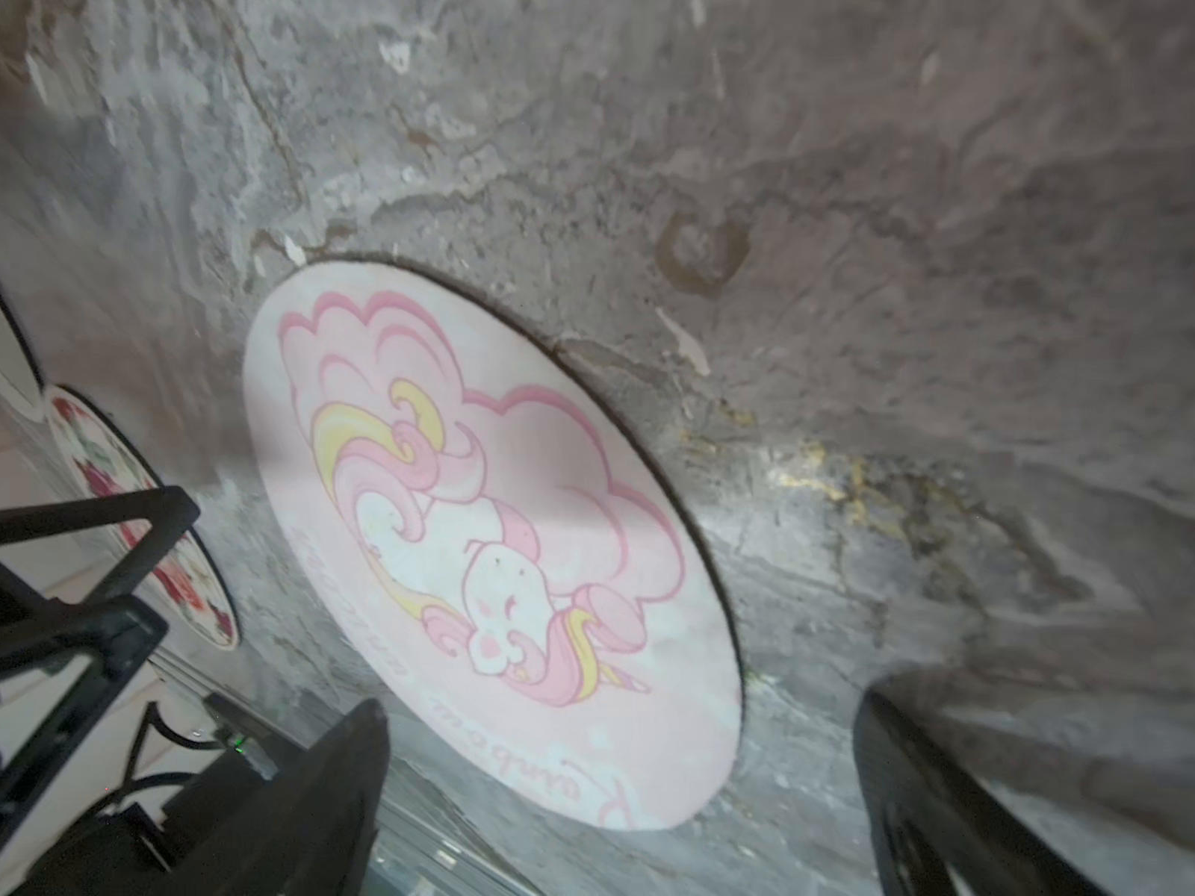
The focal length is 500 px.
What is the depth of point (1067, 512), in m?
0.07
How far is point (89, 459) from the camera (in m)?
0.31
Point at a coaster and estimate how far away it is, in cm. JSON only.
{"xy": [493, 546], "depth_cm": 13.4}
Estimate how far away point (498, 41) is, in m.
0.08
